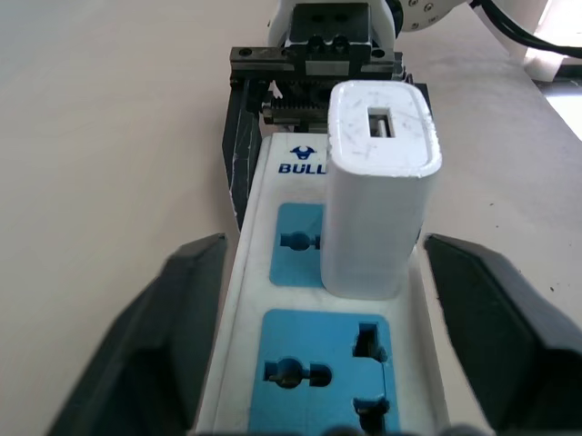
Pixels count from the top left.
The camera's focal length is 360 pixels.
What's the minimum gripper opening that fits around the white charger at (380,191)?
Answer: Just about 2.1 cm.
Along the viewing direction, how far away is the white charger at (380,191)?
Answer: The white charger at (380,191) sits about 7.3 cm away.
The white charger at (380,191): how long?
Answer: 5.8 cm end to end.
